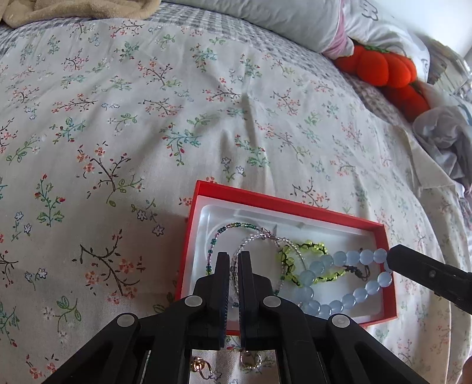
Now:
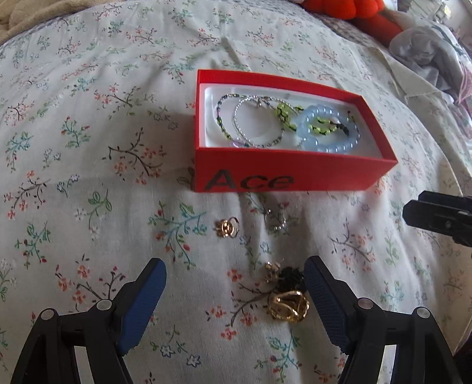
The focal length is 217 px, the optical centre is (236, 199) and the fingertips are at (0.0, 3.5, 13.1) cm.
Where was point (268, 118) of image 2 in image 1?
[269, 260]
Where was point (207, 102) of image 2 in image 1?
[202, 226]
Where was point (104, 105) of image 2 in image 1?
[85, 174]
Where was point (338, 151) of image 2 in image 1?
[343, 309]
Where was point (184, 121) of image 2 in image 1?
[173, 225]
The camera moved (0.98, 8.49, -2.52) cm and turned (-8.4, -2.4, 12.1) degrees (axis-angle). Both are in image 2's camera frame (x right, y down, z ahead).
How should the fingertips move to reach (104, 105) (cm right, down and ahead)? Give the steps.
In image 1: (85, 174)
Lens distortion: too large to triangulate
Estimated depth ≈ 19.0 cm
Right of the camera ≈ -14.6 cm
Down from the camera ≈ -10.3 cm
Offset = (right, down, depth) - fingertips = (-14.6, -10.3, 19.0) - (0.0, 3.5, 13.1) = (-14.6, -13.8, 5.9) cm
Between the fingers? no
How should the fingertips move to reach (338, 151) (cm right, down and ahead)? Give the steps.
In image 1: (343, 309)
Lens distortion: too large to triangulate
Estimated depth ≈ 16.8 cm
Right of the camera ≈ 8.7 cm
Down from the camera ≈ -4.1 cm
Offset = (right, down, depth) - fingertips = (8.7, -4.1, 16.8) - (0.0, 3.5, 13.1) = (8.7, -7.6, 3.7) cm
Between the fingers? no
